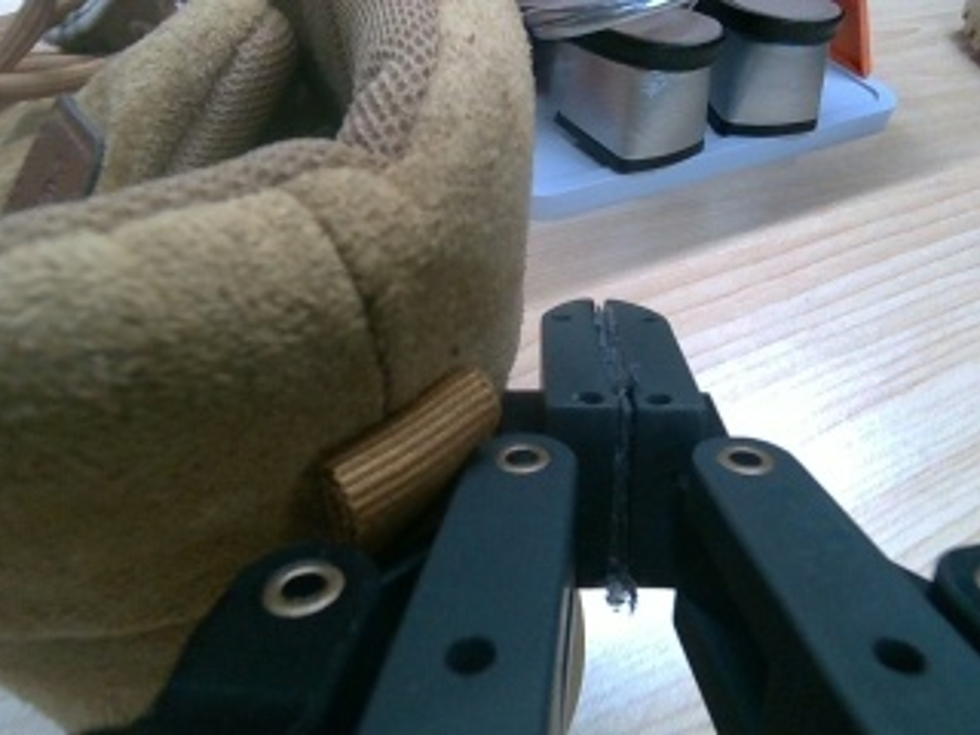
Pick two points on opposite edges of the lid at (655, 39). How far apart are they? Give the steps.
Real span ≈ 5.5 cm
Opposite edges: (577, 39), (721, 39)
Span in the image = 721 - 577 = 144 px
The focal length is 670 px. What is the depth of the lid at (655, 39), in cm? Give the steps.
Distance from the camera = focal length × real span / span in the image = 670 × 5.5 / 144 = 25.6 cm
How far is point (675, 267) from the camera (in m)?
0.258
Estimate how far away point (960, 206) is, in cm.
31.0
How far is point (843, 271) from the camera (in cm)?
26.8
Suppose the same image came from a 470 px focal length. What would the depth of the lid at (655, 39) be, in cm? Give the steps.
Distance from the camera = focal length × real span / span in the image = 470 × 5.5 / 144 = 18.0 cm
